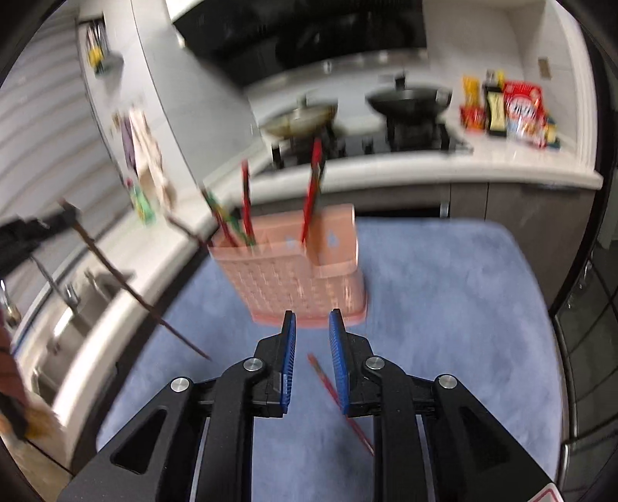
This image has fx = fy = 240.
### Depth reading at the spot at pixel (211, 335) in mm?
374

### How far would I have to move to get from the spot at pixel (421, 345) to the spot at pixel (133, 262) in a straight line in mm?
779

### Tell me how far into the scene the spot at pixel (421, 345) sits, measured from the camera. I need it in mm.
268

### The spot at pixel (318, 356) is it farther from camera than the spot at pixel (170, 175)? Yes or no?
No

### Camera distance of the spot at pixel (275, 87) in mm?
957

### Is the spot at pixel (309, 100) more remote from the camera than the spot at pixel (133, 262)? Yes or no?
Yes

